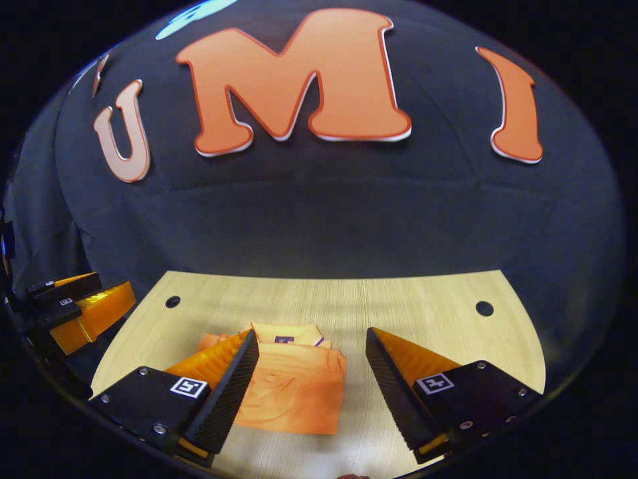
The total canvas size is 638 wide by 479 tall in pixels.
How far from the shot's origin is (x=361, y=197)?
1.203 ft

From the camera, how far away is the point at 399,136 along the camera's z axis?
0.892 feet

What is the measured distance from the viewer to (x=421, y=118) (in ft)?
0.810

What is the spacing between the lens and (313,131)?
0.290 m

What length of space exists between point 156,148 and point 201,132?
0.133 metres

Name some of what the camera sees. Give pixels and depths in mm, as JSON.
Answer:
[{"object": "desk", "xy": [412, 299], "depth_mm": 441}, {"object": "shirt", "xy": [292, 389], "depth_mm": 265}]

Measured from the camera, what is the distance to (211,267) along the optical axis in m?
0.568

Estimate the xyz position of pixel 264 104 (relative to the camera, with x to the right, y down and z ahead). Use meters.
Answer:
(-0.081, -0.241, 0.262)

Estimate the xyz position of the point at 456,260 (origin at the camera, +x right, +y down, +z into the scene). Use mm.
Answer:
(338, 55, 442)

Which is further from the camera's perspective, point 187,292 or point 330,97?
point 187,292

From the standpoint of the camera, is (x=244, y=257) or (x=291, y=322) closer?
(x=291, y=322)

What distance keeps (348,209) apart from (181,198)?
37.3cm

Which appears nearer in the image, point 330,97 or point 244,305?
point 330,97

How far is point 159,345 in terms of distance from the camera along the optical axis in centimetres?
33.5

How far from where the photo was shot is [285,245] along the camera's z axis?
0.472 metres

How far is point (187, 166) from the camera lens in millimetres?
352

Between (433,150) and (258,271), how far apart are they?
512 millimetres

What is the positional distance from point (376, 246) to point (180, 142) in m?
0.475
